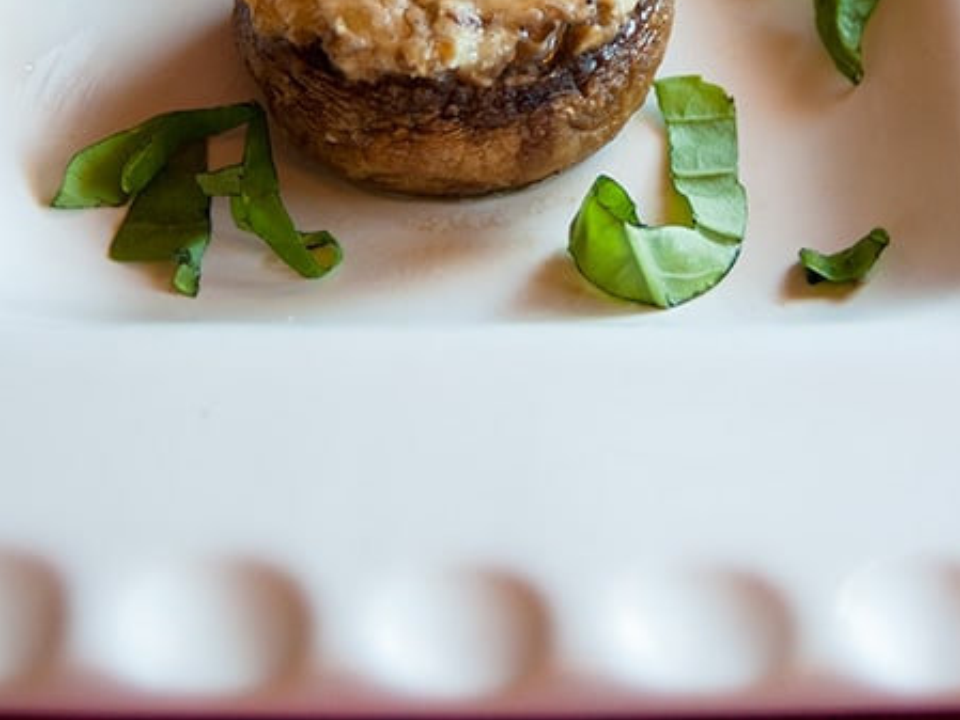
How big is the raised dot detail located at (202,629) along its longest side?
21 mm
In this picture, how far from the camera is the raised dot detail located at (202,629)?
324 mm
